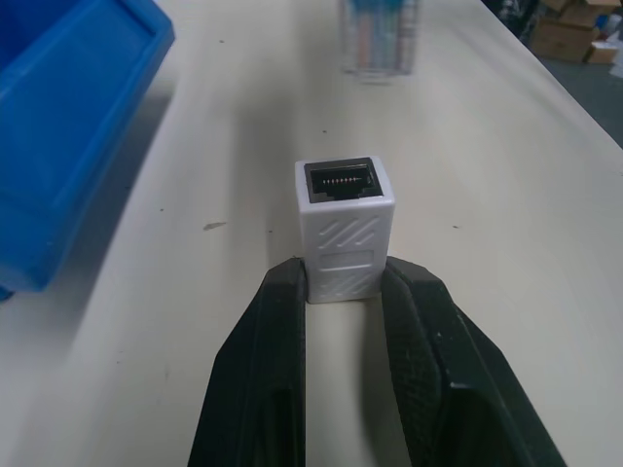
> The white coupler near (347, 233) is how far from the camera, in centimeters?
about 8.6 cm
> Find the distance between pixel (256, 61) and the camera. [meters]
about 0.196 m
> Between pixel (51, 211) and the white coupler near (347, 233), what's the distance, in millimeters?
about 64 mm
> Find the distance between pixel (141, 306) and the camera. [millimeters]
about 103 mm
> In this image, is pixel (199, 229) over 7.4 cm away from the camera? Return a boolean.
true
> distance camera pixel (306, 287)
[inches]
about 3.8 in
